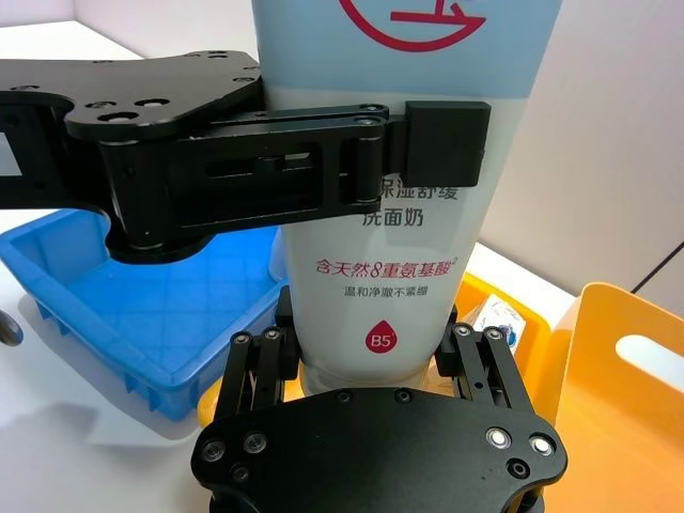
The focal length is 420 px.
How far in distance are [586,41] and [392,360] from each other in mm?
403

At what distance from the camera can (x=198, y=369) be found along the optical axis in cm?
25.5

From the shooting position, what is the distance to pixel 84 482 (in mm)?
263

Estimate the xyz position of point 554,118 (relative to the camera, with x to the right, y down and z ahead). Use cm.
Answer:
(22.2, -14.5, 44.0)

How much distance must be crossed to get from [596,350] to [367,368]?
33.4cm

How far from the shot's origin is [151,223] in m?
0.073

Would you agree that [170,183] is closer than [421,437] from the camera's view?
Yes

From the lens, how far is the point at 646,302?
0.335 metres

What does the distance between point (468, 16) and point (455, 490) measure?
99 mm

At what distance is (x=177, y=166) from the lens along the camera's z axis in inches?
2.80

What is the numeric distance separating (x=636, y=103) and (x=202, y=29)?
0.567m

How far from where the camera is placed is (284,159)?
86mm

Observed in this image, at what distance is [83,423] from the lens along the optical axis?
0.933ft

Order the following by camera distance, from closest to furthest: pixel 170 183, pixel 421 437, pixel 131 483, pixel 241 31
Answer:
pixel 170 183 < pixel 421 437 < pixel 131 483 < pixel 241 31

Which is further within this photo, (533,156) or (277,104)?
(533,156)

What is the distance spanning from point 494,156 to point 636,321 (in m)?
0.337

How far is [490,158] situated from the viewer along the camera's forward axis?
0.314ft

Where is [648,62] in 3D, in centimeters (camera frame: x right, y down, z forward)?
(27.2, -17.2, 37.1)

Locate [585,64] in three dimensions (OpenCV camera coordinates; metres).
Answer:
(0.232, -0.183, 0.399)

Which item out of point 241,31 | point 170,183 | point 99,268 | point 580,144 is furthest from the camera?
point 241,31

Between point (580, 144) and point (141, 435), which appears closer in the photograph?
point (141, 435)

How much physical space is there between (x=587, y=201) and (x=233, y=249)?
15.35 inches

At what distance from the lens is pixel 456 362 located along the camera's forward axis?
0.147 m
